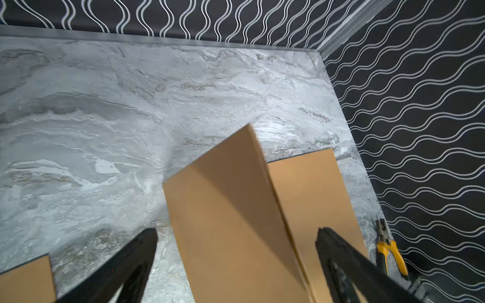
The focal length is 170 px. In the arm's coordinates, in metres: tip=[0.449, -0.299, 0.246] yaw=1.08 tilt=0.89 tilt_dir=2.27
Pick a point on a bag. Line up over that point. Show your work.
Bag: pixel (231, 223)
Spot straight below the gripper: (194, 221)
Offset right in the image ~ 0.021 m
Offset up in the image ~ 0.002 m
Image right, in the arm's axes = (cos(yaw), sin(yaw)) = (cos(1.08), sin(1.08)) = (0.471, 0.882)
Image up, in the arm's axes = (-sin(yaw), cos(yaw)) = (-0.882, 0.471)
Move = offset right * image right + offset up * image up = 0.021 * (0.471, 0.882) + 0.002 * (-0.882, 0.471) = (0.008, 0.019) m
New position = tip + move = (0.449, -0.299) + (0.008, 0.019) = (0.457, -0.280) m
Distance to move = sqrt(0.008**2 + 0.019**2) = 0.021 m
Lined up before the move (within 0.02 m)? 0.021 >= 0.02, so no
